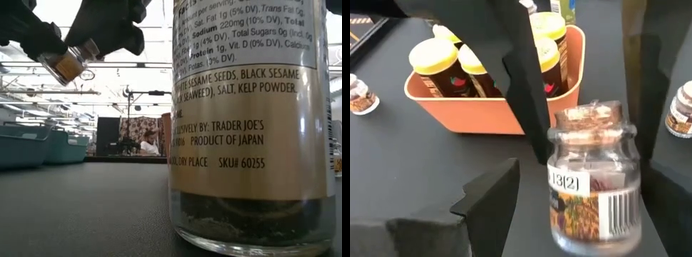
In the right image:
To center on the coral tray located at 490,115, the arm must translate left.
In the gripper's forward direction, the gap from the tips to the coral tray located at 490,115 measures 152 millimeters.
